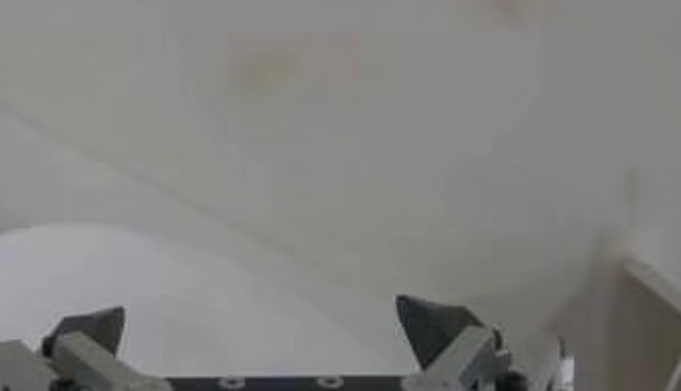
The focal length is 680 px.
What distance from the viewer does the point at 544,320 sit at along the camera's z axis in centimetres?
73.8

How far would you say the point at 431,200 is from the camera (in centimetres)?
67.9

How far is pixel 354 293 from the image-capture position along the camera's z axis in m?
0.665

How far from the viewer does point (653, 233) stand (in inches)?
28.58

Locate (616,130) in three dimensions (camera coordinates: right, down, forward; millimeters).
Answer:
(258, -63, 688)

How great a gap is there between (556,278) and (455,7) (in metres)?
0.293

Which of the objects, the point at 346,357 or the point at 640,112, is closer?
the point at 346,357

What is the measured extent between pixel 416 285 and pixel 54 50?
0.417m

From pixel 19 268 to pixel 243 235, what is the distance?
0.296 metres

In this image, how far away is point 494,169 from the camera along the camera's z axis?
0.680m

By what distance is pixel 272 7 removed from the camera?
1.972ft

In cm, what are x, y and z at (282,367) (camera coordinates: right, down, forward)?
(-3.8, 11.0, 44.1)

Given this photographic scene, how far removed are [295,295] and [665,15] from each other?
1.394ft

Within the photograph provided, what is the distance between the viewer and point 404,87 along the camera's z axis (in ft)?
2.107

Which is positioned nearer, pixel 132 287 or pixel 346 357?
pixel 132 287

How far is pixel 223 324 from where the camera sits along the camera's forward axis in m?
0.444

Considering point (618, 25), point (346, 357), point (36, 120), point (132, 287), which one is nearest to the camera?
point (132, 287)

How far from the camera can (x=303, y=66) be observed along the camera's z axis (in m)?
0.621

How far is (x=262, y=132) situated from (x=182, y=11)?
13.3 cm

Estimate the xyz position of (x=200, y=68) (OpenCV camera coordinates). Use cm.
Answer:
(-12.9, -11.6, 60.6)

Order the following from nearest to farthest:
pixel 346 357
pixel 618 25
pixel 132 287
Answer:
pixel 132 287 → pixel 346 357 → pixel 618 25

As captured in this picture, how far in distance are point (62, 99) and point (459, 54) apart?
0.369m
